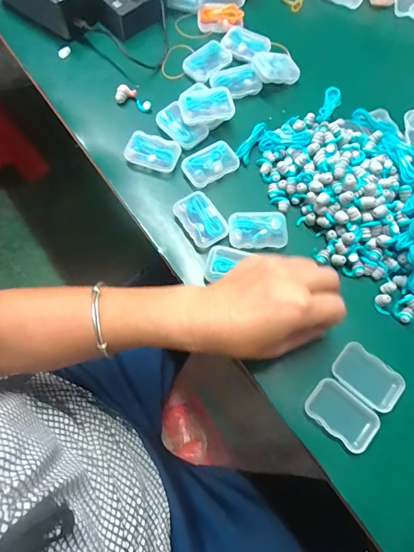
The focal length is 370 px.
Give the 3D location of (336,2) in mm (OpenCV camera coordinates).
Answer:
(167, -355, 487)

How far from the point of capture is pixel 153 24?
0.453m

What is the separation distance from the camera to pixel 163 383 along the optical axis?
1.637 ft

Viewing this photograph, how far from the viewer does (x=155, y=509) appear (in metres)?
0.367

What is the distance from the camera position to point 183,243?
0.362 meters

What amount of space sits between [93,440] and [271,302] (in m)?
0.229

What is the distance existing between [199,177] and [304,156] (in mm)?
107

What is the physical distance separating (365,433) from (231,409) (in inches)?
12.69

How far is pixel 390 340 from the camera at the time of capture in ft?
1.185

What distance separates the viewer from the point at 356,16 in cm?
49.0

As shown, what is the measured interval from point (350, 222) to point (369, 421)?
0.172 metres

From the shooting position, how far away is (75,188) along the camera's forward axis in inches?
49.66

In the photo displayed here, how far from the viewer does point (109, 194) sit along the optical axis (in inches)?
51.47

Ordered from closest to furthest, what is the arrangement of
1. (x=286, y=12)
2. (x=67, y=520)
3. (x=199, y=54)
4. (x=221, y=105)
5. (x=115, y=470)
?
(x=67, y=520) → (x=115, y=470) → (x=221, y=105) → (x=199, y=54) → (x=286, y=12)

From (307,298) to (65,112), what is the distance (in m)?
0.354

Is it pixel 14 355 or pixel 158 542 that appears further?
pixel 158 542

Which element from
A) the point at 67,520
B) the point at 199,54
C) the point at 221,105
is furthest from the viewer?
the point at 199,54

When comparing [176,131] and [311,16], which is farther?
[311,16]

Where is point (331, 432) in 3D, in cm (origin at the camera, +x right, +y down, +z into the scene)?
(9.9, 12.6, 30.1)

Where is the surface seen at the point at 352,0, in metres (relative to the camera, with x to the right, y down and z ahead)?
(0.187, -0.356, 0.486)

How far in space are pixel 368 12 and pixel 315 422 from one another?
1.670ft

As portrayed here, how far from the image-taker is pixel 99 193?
1.290m

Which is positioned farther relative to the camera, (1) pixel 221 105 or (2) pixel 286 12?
(2) pixel 286 12
